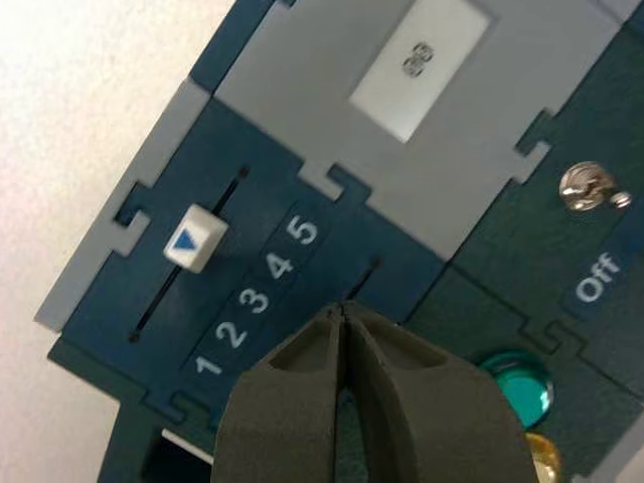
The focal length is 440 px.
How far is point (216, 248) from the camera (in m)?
0.15
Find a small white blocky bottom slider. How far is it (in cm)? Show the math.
Position in the image: (200, 230)
Endpoints: (180, 264), (211, 213)
Size in the image = √((211 − 180)² + (264 − 213)²) = 60 px
Real size ≈ 1.9 cm
Distance = focal length × real size ÷ size in the image = 440 × 1.9 ÷ 60 = 13.9 cm
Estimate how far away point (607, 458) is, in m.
0.17
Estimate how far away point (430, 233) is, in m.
0.15
